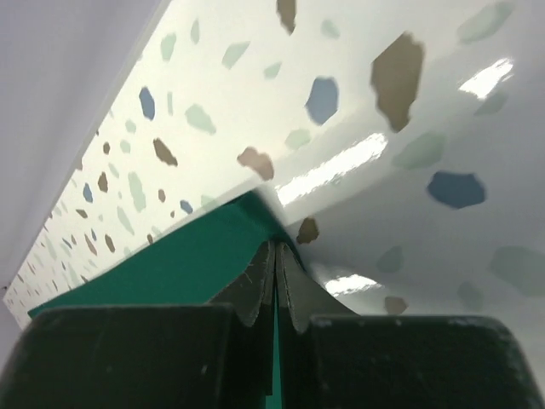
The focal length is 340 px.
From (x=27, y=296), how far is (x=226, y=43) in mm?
595

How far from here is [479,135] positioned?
93 mm

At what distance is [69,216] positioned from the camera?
0.296 metres

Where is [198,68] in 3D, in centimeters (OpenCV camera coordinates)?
(-3.5, -6.1, 14.4)

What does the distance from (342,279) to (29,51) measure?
0.171 metres

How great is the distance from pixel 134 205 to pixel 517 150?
0.678 feet

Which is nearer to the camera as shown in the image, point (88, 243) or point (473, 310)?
point (473, 310)

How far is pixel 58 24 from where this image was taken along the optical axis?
0.140 m

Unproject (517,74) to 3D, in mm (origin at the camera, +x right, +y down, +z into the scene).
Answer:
(60, -34, 84)

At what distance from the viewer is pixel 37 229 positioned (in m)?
0.374

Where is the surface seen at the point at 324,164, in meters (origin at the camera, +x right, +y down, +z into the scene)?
(0.017, -0.017, 0.125)

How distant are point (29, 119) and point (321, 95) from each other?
175 mm

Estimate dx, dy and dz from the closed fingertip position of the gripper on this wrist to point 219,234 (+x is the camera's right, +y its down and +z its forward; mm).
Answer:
(-30, -5, 27)

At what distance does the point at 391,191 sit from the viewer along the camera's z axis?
0.373 ft

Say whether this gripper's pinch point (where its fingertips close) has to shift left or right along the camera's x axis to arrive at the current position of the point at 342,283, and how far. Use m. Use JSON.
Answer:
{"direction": "right", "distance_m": 0.028}

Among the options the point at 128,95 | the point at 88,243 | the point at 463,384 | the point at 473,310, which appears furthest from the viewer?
the point at 88,243

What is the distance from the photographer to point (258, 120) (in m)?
0.135

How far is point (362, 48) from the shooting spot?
102 mm

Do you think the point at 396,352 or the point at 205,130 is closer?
the point at 396,352

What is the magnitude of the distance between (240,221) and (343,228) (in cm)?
5.4

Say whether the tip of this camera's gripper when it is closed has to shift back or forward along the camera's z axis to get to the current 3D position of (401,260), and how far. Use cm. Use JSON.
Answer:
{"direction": "back", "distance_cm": 2.8}

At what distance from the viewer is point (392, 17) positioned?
0.311 ft

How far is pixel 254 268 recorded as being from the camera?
0.353 ft

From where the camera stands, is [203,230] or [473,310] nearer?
[473,310]

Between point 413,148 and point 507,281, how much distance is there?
50mm

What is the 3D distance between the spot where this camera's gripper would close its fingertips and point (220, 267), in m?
0.050

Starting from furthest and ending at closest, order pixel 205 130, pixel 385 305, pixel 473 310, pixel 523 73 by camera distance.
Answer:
pixel 205 130 → pixel 385 305 → pixel 473 310 → pixel 523 73
